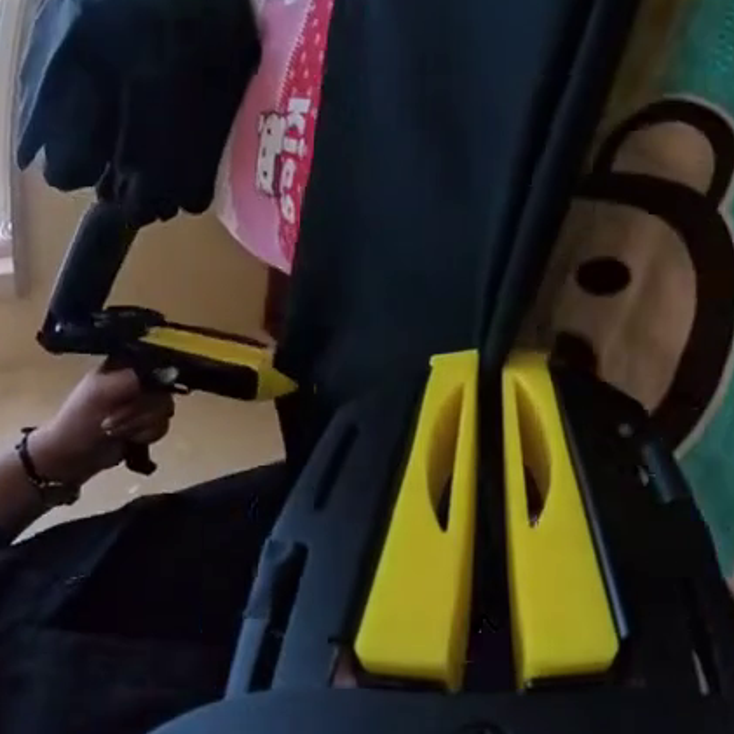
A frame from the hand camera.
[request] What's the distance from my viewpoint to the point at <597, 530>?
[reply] Close to 7.0cm.
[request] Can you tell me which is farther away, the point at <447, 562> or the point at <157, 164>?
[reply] The point at <157, 164> is the more distant one.
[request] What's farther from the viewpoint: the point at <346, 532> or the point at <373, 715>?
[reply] Looks like the point at <346, 532>.
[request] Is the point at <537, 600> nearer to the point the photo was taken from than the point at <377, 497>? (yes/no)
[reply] yes
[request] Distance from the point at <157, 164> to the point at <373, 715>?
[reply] Somewhere around 53.3cm.
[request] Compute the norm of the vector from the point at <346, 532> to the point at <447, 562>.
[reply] ~1.7cm
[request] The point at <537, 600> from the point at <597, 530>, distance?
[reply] The distance is about 1.6cm.
